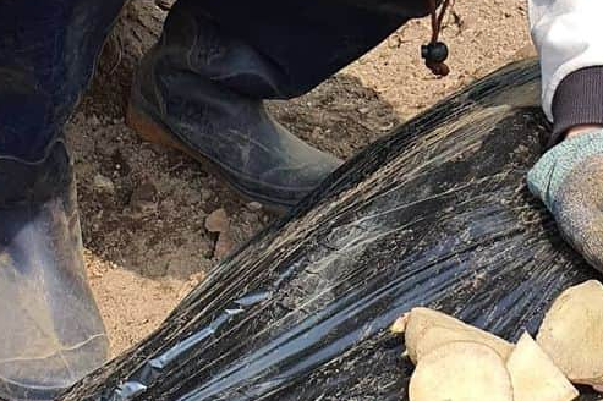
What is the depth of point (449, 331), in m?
1.151
